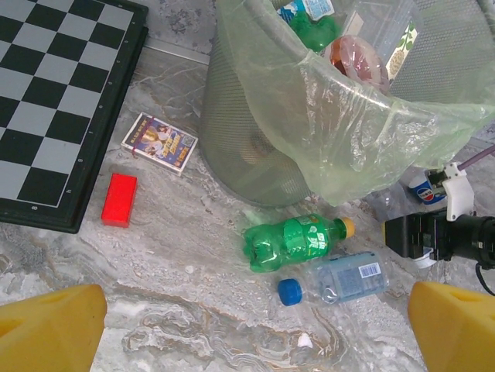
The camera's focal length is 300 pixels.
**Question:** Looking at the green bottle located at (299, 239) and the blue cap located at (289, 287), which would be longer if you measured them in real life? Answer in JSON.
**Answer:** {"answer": "green bottle"}

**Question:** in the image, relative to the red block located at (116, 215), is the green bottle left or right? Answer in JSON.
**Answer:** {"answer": "right"}

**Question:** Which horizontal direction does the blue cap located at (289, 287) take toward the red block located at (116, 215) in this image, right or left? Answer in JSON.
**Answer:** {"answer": "left"}

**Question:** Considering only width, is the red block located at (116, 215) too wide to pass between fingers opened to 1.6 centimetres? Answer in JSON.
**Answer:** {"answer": true}

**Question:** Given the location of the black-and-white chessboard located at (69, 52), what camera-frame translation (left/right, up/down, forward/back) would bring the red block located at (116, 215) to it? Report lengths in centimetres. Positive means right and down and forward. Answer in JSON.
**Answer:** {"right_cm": -8.5, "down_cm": -21.4, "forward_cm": 4.7}

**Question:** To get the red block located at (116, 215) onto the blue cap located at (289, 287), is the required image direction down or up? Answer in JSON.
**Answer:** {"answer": "down"}

